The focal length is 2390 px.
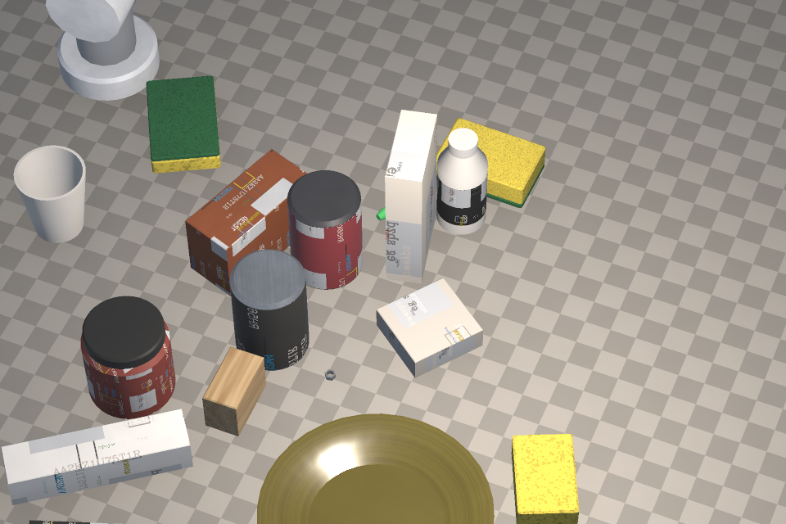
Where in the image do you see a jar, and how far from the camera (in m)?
[128, 357], 2.282 m

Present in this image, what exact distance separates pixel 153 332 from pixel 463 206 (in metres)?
0.364

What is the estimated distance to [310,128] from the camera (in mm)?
2590

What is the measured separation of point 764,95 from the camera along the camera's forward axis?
2615 millimetres

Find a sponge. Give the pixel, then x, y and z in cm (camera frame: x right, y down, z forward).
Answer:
[544,479], at (14.4, 20.7, 227.6)

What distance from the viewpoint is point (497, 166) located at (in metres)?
2.512

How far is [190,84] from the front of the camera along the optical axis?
102.13 inches

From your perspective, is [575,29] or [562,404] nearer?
[562,404]

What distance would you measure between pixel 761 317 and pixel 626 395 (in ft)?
0.563

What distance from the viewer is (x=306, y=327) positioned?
2.376m

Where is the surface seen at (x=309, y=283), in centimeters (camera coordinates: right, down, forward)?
(-8.6, 2.2, 244.9)

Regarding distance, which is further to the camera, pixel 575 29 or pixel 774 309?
pixel 575 29

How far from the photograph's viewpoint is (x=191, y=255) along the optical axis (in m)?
2.452

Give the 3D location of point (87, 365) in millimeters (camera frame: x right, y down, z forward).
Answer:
(-295, 100, 2312)

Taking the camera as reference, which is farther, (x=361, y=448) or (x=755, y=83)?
(x=755, y=83)

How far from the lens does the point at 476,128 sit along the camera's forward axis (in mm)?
2544

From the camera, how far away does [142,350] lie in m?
2.287

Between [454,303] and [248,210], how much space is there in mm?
229

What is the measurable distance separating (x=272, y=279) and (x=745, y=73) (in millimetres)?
634
